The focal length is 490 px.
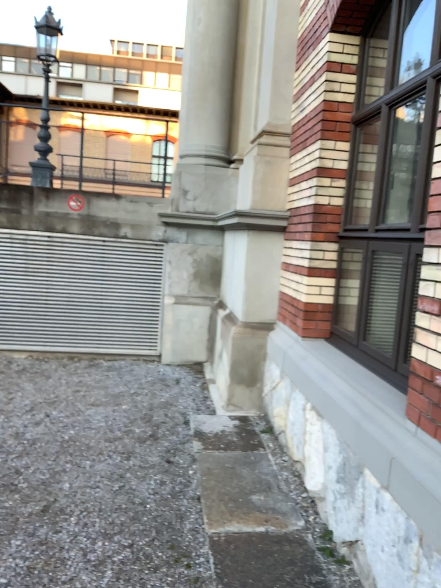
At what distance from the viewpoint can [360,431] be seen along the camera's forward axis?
8.21ft

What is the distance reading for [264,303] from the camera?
4.75 meters

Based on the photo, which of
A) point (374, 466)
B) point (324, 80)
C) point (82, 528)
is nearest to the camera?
point (374, 466)

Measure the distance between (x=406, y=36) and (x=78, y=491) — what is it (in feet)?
13.2

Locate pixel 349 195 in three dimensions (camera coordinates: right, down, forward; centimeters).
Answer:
(102, -73, 388)

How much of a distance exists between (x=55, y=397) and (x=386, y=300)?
3.22 m

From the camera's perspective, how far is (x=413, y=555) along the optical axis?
6.32ft

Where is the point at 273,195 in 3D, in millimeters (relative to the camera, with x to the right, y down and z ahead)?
(508, -873, 4641)

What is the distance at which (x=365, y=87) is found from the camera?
3.77 metres

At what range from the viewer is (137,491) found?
3164mm

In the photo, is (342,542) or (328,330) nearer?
(342,542)

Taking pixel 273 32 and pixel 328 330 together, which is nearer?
pixel 328 330

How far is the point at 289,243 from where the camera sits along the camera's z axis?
14.9ft

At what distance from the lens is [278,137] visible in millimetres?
4633

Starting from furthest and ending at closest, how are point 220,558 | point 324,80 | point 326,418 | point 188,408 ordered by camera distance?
point 188,408 > point 324,80 > point 326,418 > point 220,558

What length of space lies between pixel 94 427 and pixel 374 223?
287 centimetres

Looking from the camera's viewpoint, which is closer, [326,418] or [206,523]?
[206,523]

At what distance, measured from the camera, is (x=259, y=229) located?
4668 millimetres

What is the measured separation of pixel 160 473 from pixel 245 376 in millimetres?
1547

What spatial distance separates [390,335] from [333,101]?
1.82 m

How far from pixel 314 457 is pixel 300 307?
1.35 m

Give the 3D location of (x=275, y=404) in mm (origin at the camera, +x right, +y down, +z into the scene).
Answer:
(481, 1003, 4219)

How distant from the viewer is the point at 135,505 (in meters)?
3.00
